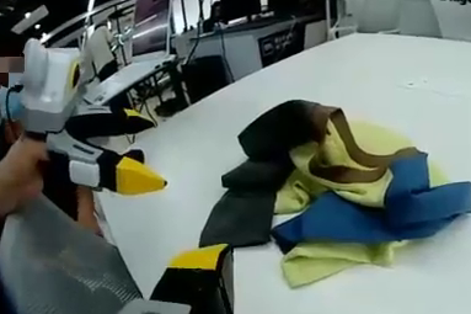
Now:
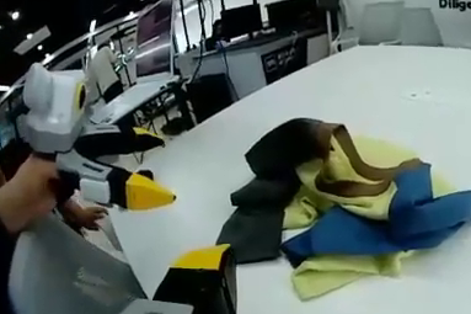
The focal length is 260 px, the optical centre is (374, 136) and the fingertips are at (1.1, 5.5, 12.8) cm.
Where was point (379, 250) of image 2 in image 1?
[372, 239]
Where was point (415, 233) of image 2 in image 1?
[410, 222]
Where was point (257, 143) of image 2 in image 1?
[251, 124]
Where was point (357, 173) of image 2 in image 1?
[352, 158]
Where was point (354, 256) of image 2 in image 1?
[346, 244]
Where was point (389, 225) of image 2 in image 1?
[384, 213]
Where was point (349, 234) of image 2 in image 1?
[342, 221]
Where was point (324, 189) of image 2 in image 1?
[317, 173]
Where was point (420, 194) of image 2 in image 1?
[416, 183]
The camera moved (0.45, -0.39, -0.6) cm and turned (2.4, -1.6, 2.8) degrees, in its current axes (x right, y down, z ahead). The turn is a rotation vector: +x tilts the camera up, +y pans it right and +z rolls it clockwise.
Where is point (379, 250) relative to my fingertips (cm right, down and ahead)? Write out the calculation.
In image 1: (372, 239)
Lens distortion: small
Without the rotation = (372, 239) rotated by (-2.4, 1.6, -2.8) degrees = (385, 252)
Shift in x = 385 - 379 = 6 px, too small to triangulate
Depth ~ 20.5 cm
Right of the camera ~ 0.4 cm
Down from the camera ~ 9.7 cm
Offset = (right, down, depth) - fingertips = (0.4, 9.7, 20.5) - (1.1, 5.5, 12.8) = (-0.7, 4.2, 7.7) cm
Between the fingers? no
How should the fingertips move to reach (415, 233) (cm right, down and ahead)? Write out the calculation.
In image 1: (410, 222)
Lens distortion: small
Without the rotation = (410, 222) rotated by (-2.4, 1.6, -2.8) degrees = (423, 233)
Shift in x = 423 - 415 = 8 px, too small to triangulate
Depth ~ 20.7 cm
Right of the camera ~ 3.4 cm
Down from the camera ~ 8.2 cm
Offset = (right, down, depth) - fingertips = (3.4, 8.2, 20.7) - (1.1, 5.5, 12.8) = (2.3, 2.7, 7.9) cm
Between the fingers? no
